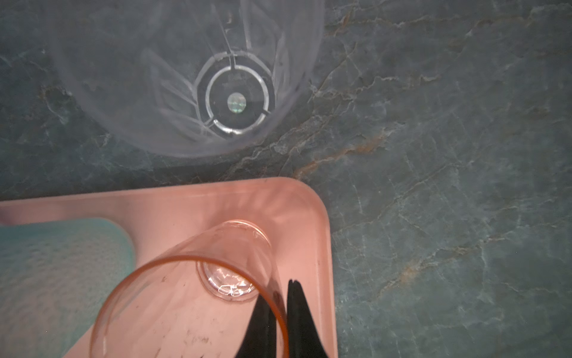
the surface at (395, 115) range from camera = 15.2 cm
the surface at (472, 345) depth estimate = 16.3 cm
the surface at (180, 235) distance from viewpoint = 14.9 cm
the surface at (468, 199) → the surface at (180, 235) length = 22.3 cm
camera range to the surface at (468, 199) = 15.7 cm
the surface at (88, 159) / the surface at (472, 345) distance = 33.0 cm
